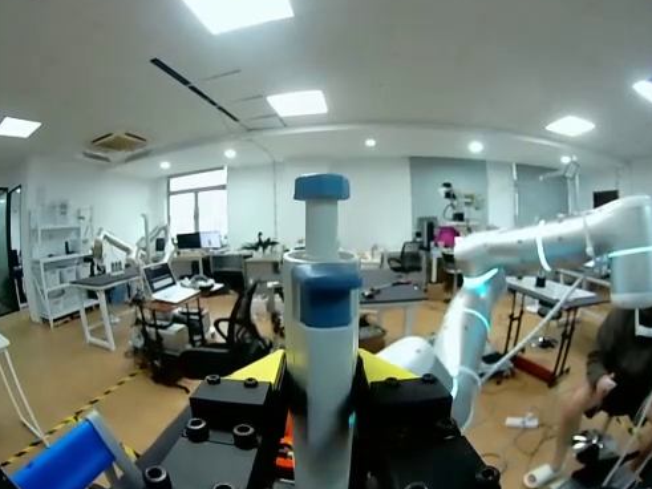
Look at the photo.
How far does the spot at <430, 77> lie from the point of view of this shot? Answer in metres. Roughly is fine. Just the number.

2.2

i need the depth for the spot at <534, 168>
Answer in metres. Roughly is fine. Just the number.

4.9

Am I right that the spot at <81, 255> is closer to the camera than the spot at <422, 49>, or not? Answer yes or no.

no

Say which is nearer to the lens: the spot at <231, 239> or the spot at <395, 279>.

spot at <395, 279>

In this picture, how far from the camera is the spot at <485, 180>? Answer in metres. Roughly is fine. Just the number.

5.1

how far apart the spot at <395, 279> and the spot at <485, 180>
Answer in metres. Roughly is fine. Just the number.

4.2

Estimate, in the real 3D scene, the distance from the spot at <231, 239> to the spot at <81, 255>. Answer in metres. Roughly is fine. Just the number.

2.9

